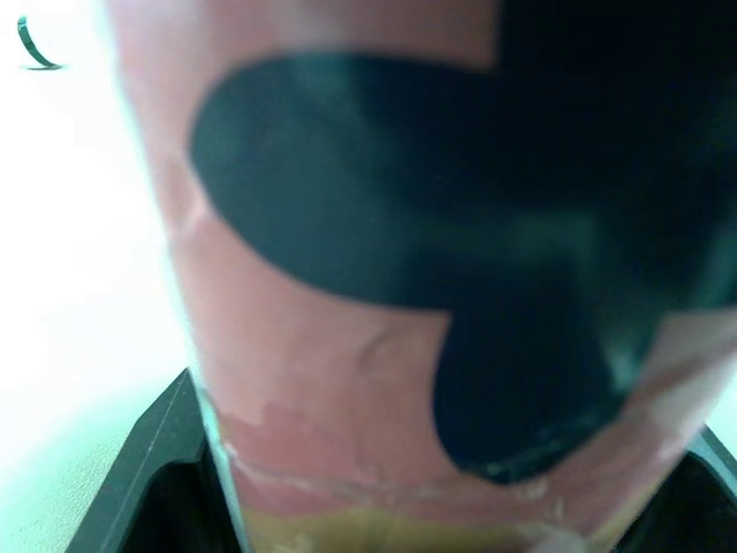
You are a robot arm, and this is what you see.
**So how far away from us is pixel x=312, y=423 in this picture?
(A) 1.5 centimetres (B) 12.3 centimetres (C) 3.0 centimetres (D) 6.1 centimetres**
D

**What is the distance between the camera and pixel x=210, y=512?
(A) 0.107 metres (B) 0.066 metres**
B

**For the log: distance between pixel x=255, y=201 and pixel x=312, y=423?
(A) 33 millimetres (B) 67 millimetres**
A

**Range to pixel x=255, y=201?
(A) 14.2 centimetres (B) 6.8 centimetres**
B

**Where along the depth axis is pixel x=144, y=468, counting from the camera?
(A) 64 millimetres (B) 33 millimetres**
A

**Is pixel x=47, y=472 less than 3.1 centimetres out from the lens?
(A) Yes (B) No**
B

